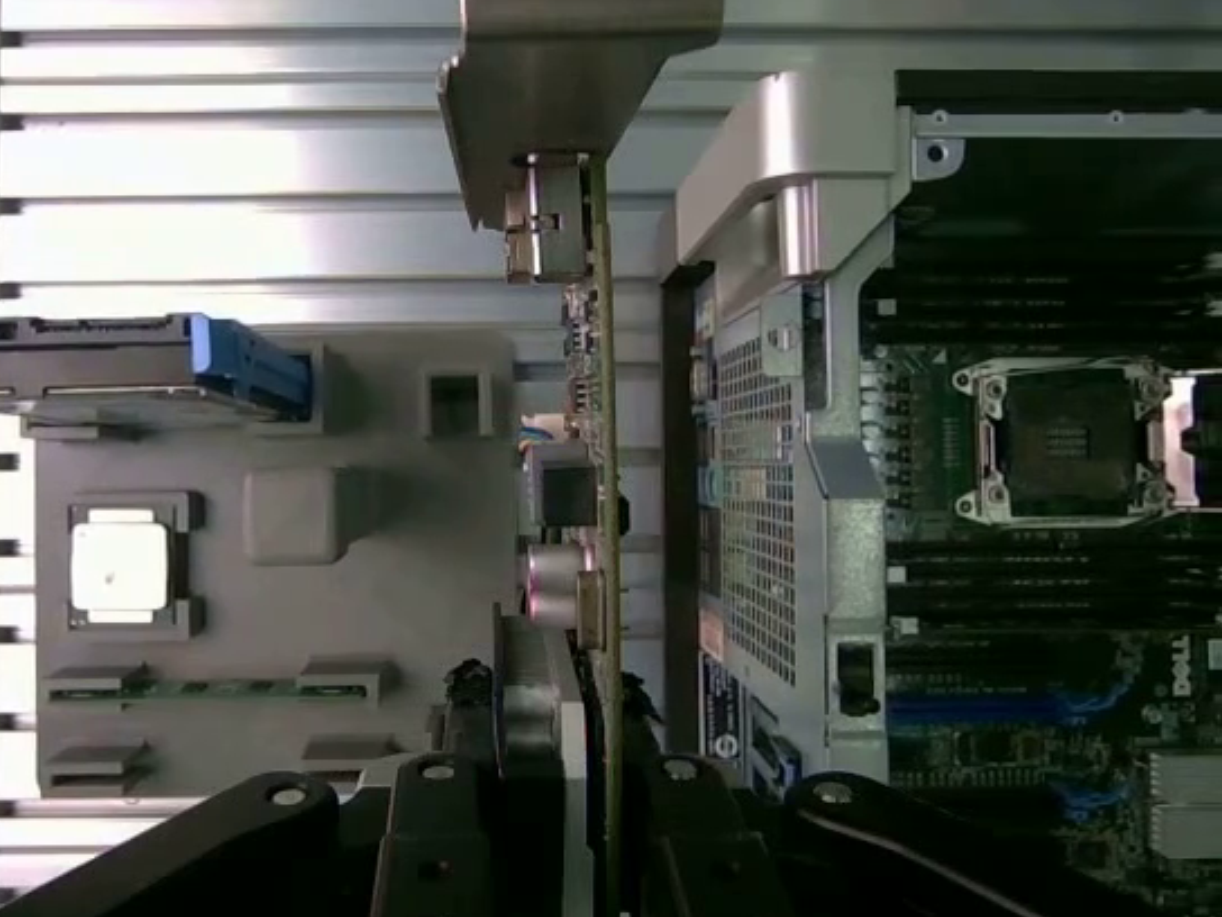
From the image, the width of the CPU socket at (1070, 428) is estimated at 0.082 m.
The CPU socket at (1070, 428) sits 0.390 m from the camera.
